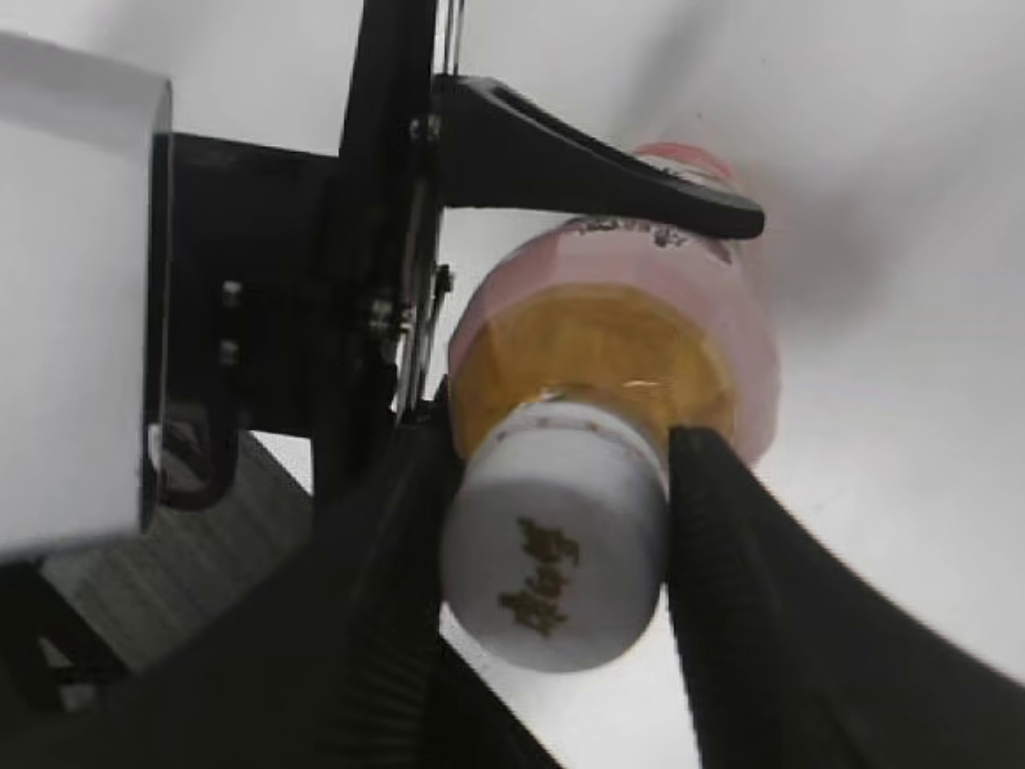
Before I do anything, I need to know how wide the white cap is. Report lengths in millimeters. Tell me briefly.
The span of the white cap from edge to edge is 26 millimeters.
